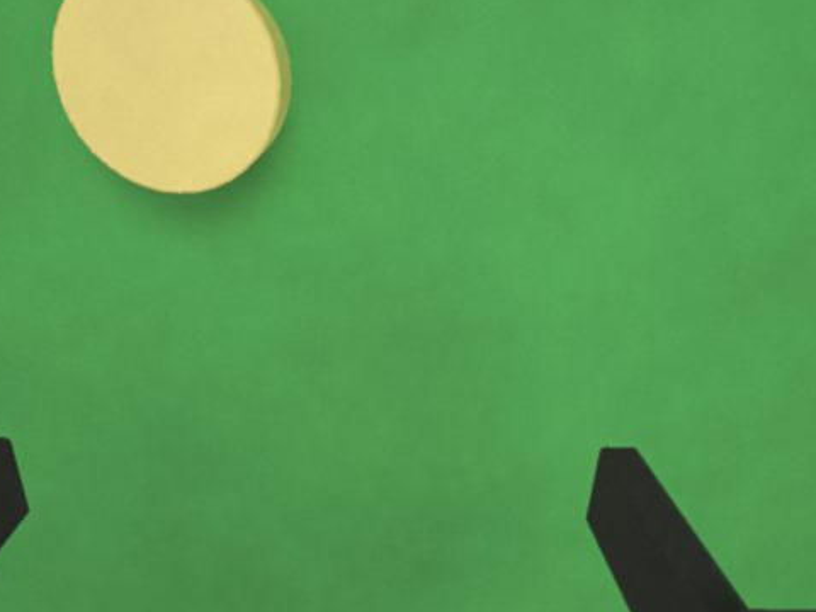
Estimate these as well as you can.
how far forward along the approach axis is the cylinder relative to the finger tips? 5.7 cm.
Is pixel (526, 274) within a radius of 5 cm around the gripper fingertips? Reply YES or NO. NO.
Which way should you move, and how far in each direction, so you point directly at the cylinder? Left: 3.2 cm; up: 6.4 cm.
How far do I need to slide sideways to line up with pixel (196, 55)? Left: 2.6 cm.
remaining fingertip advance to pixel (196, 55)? 5.7 cm.
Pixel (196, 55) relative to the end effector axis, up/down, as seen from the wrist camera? Up: 6.6 cm.
